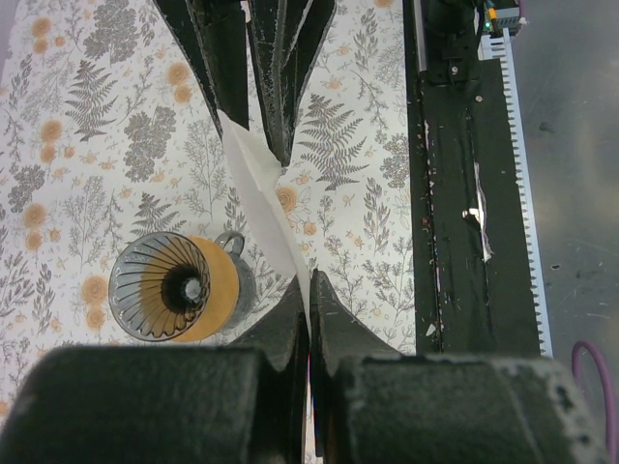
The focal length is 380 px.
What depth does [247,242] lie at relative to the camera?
0.540 meters

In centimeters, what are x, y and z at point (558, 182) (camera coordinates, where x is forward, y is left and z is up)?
(48.8, -31.6, 6.6)

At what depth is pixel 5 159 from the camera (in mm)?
637

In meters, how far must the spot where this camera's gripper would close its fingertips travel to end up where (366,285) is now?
0.365

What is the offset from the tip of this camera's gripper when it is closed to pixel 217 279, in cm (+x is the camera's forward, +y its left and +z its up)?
(24.2, 9.9, -2.9)

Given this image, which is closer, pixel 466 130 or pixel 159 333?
pixel 159 333

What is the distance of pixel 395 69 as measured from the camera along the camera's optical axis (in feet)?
1.834

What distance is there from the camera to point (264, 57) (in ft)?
0.440

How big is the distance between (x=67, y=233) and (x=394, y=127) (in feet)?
1.730

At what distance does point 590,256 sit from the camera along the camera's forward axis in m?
0.465

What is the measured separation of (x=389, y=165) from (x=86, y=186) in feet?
1.559

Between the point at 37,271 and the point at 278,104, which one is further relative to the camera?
the point at 37,271

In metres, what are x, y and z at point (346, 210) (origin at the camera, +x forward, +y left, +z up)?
(0.528, -0.044, 0.032)

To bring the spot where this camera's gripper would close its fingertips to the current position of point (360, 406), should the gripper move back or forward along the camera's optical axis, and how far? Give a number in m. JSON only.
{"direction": "back", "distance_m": 0.117}

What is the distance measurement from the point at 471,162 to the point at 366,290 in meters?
0.224

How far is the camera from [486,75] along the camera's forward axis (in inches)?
20.87

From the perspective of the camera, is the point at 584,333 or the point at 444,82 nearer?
the point at 584,333

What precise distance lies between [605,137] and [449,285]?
28.3 centimetres

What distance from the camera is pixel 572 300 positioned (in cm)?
45.9

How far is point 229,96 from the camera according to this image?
15.1cm

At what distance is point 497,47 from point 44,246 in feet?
2.452

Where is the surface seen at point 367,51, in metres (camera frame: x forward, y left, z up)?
(0.572, -0.078, 0.275)

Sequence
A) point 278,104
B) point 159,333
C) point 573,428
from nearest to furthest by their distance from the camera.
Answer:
point 573,428, point 278,104, point 159,333

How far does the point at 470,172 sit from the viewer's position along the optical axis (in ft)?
1.666

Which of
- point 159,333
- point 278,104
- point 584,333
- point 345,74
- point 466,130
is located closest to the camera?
point 278,104

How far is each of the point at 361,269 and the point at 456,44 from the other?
0.347 m

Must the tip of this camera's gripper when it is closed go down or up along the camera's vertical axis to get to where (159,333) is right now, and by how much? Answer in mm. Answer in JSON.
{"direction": "down", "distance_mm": 80}
